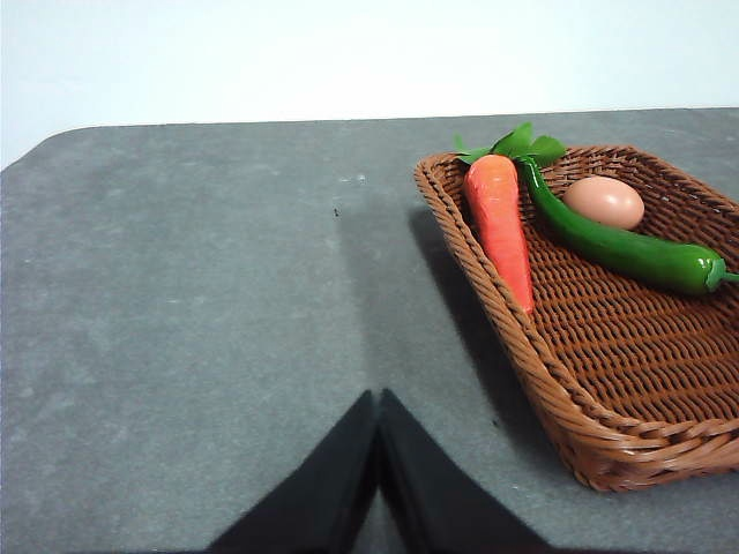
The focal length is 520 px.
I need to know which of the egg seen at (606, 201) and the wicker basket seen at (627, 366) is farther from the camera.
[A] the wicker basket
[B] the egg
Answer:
B
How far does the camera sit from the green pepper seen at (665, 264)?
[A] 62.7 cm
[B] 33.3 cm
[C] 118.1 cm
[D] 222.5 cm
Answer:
B
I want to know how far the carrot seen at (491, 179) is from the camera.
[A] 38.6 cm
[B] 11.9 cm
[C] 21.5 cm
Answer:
A
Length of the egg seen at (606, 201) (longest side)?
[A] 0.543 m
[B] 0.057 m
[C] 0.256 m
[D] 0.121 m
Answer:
B
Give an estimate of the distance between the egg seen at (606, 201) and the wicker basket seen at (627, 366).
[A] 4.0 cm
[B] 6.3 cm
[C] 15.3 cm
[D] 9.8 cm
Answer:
C
